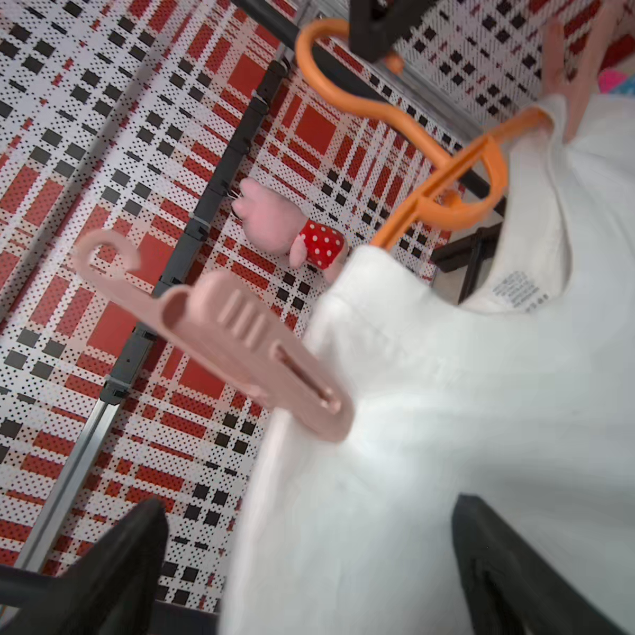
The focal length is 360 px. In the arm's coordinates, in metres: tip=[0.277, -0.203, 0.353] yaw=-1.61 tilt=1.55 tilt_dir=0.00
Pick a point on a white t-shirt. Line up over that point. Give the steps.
White t-shirt: pixel (563, 411)
Going straight down, the gripper lands at: (306, 515)
Gap right in the image ≈ 0.049 m
Gap up in the image ≈ 0.030 m
Image right, in the arm's axes = (cos(yaw), sin(yaw)) = (cos(-1.61), sin(-1.61)) = (-0.039, -0.999)
Image up, in the arm's axes = (-sin(yaw), cos(yaw)) = (0.999, -0.039)
Move = gap right · image right + gap up · image up = 0.049 · (-0.039, -0.999) + 0.030 · (0.999, -0.039) = (0.028, -0.050) m
Goal = tip + move = (0.277, -0.203) + (0.028, -0.050) = (0.305, -0.253) m
Distance to move = √(0.028² + (-0.050)²) = 0.057 m
Lined up already (within 0.02 m)? 0.057 ≥ 0.02, so no
